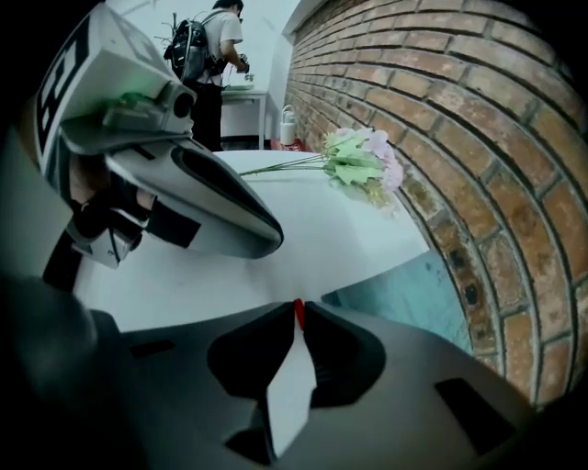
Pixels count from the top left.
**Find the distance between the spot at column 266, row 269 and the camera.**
The spot at column 266, row 269 sits about 133 millimeters away.

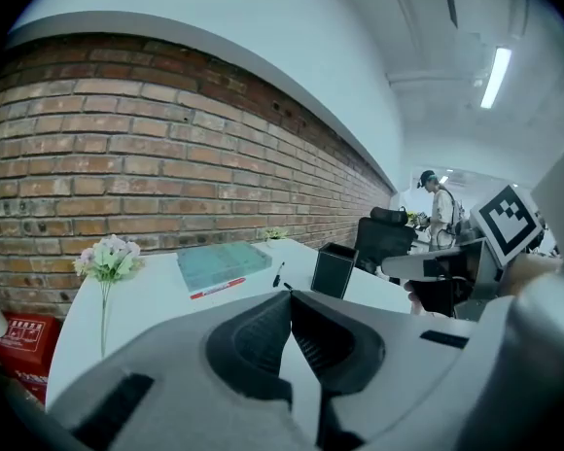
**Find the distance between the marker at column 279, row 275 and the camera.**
The marker at column 279, row 275 sits about 407 millimeters away.

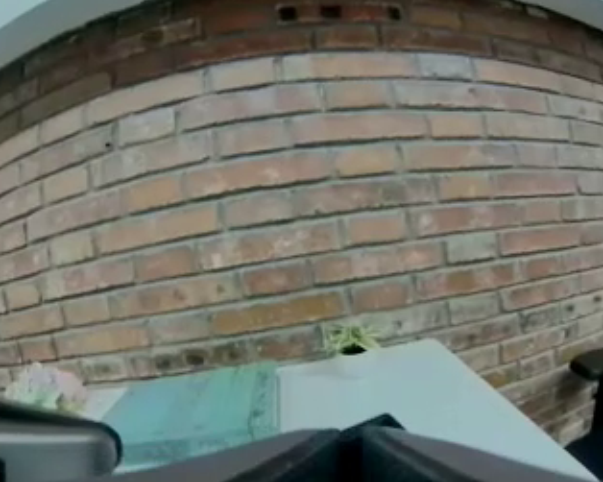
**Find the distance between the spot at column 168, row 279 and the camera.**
The spot at column 168, row 279 sits about 486 millimeters away.

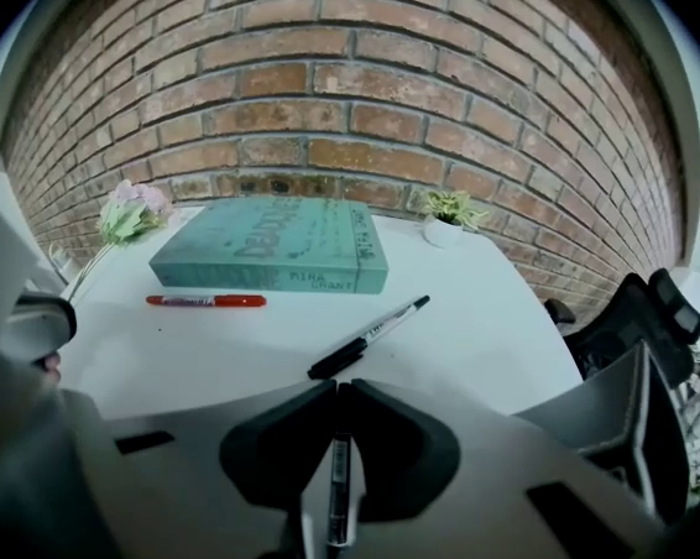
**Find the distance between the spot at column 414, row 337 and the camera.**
The spot at column 414, row 337 sits about 160 millimeters away.

